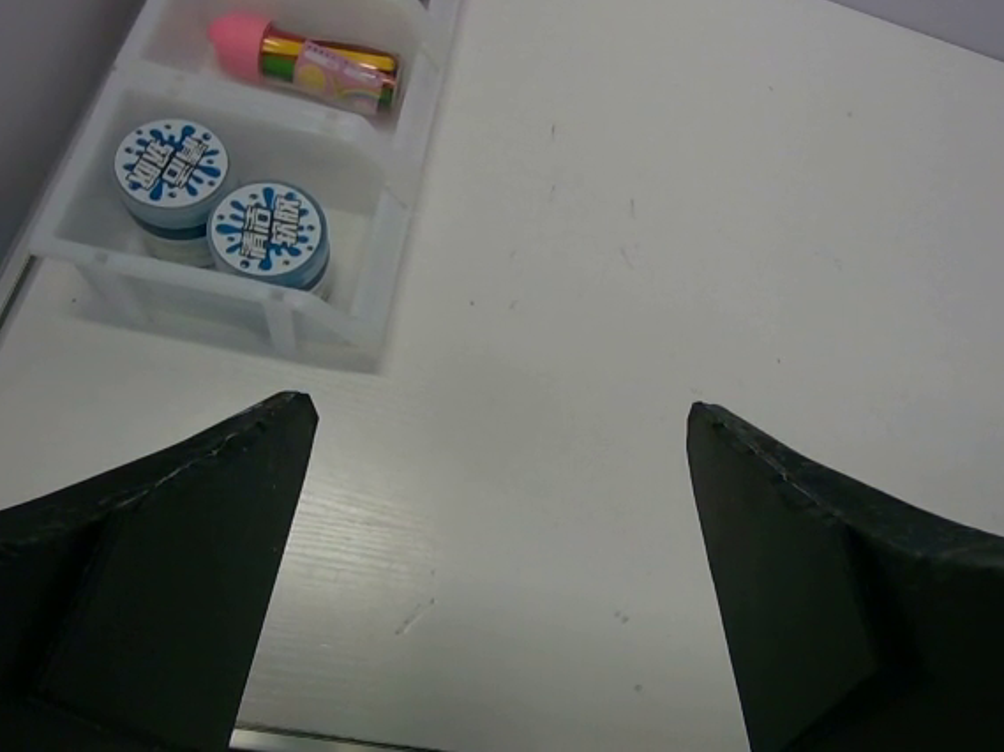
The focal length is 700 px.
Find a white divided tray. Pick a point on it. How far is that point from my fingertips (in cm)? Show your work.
Where the fingertips would meet: at (496, 412), depth: about 14.9 cm
White divided tray: at (357, 161), depth: about 42.4 cm
Ahead = object depth - fingertip depth = 42.4 - 14.9 = 27.5 cm
Right of the fingertips: about -9.6 cm
Down from the fingertips: about -12.3 cm
Straight-line distance = sqrt(ahead^2 + right^2 + down^2) = sqrt(27.5^2 + (-9.6)^2 + (-12.3)^2) = 31.6 cm
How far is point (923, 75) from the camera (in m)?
0.69
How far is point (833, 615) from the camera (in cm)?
7.7
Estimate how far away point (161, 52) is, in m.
0.42
